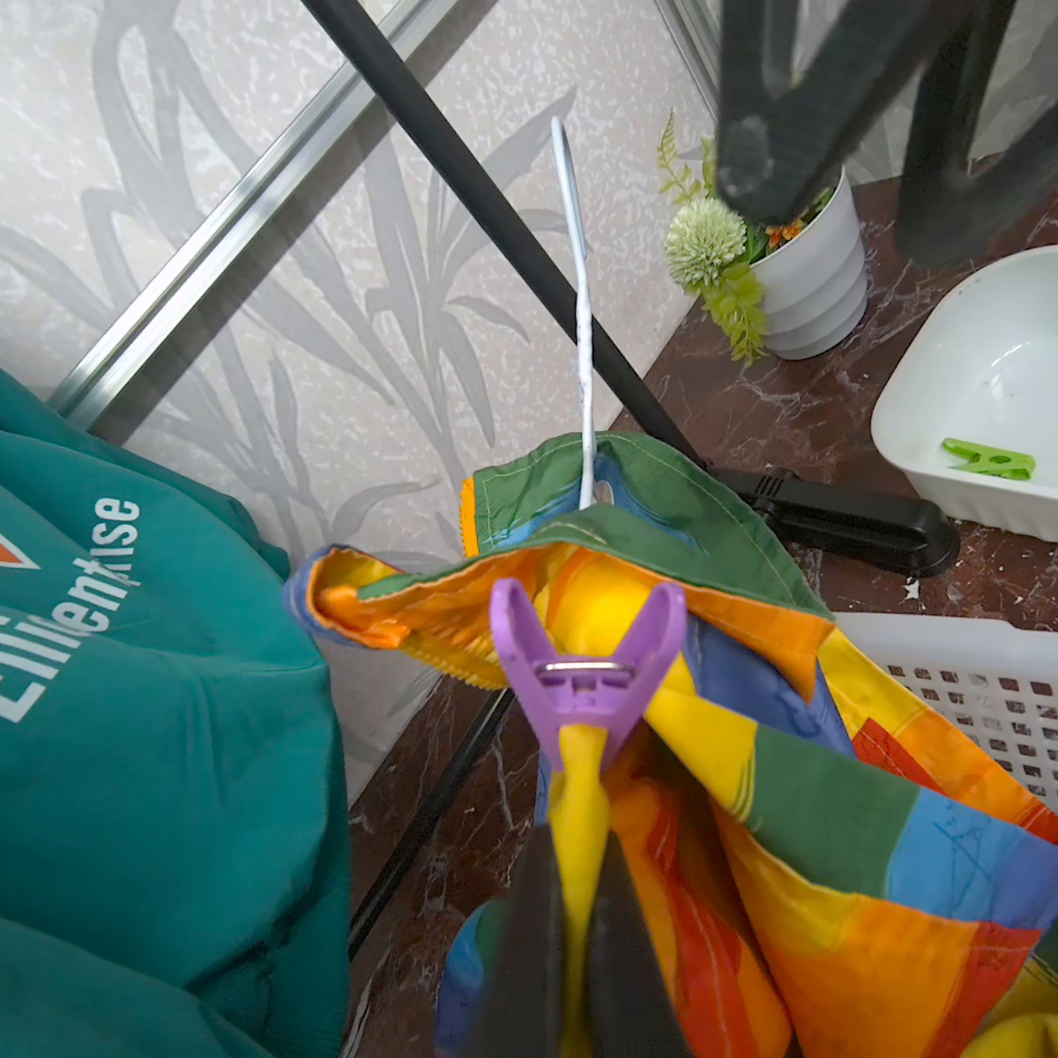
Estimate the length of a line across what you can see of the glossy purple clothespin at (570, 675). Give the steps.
Real size: about 2.4 cm
Opposite edges: (506, 674), (663, 677)
Apparent size = sqrt((663 - 506)^2 + (677 - 674)^2) = 157 px
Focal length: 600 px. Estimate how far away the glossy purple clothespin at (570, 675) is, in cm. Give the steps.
Depth = focal length * real size / apparent size = 600 * 2.4 / 157 = 9.2 cm
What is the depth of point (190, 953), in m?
0.190
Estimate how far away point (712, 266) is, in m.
0.463
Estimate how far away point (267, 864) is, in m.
0.221
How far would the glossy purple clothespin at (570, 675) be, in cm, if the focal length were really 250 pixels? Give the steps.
Depth = focal length * real size / apparent size = 250 * 2.4 / 157 = 3.8 cm
